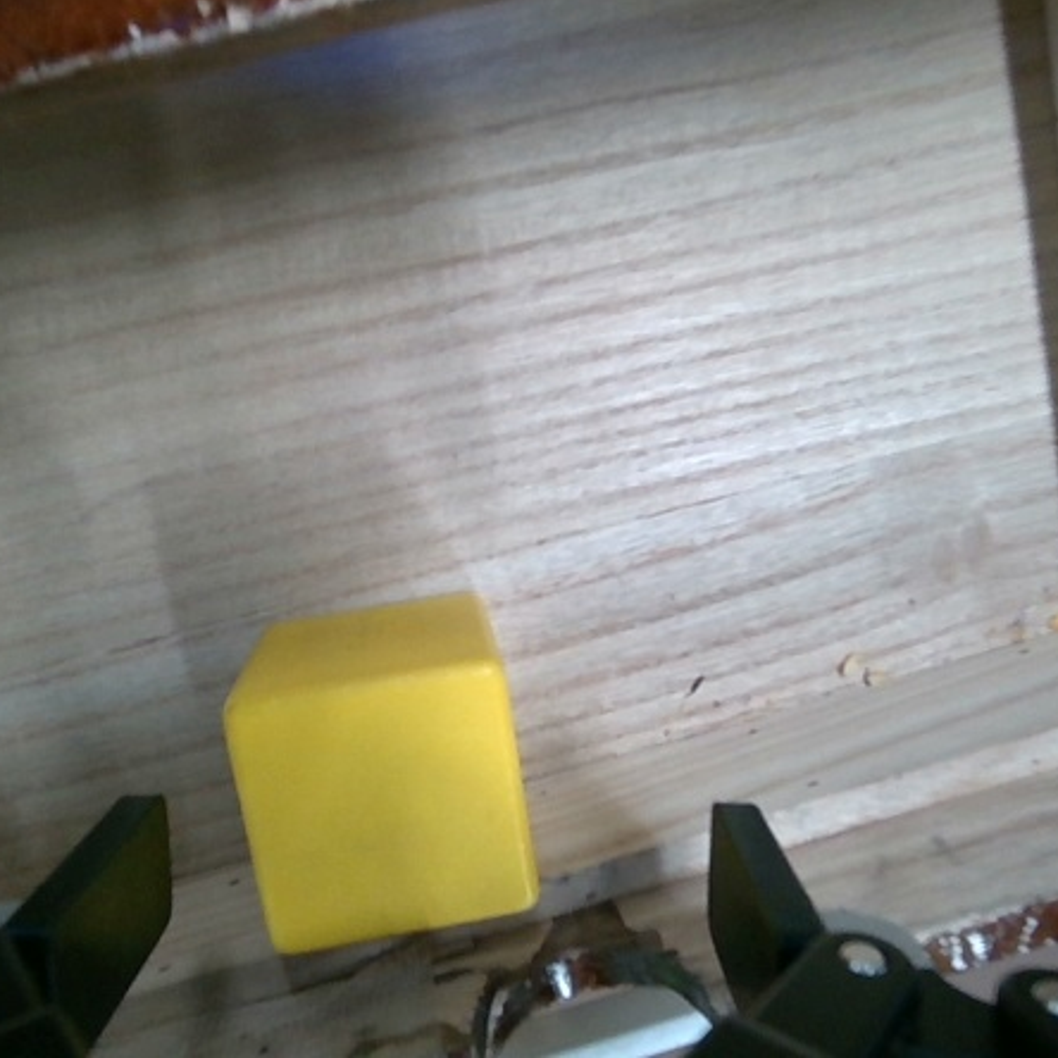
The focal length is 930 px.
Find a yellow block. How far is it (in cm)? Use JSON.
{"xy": [382, 770], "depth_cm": 15.4}
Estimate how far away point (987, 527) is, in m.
0.210
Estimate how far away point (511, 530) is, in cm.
19.8
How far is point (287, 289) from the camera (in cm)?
18.6
